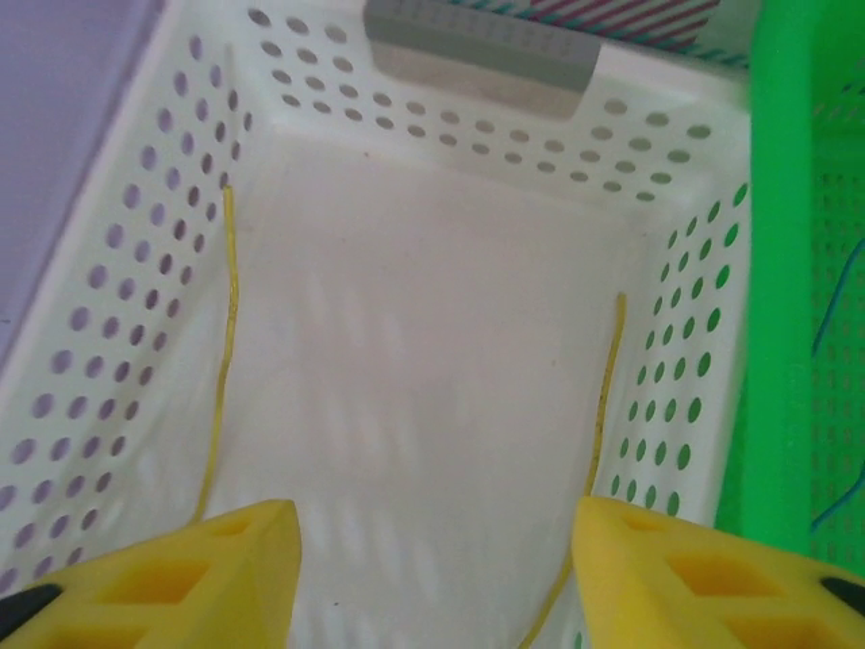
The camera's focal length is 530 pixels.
Pushing it away from the image centre, which direction does the green basket at 798,453 go: right or left? right
Placing a thin print of this photo face down on a lightbox and looking down through the paper, which side would the green basket at 798,453 appear on: left or right? left
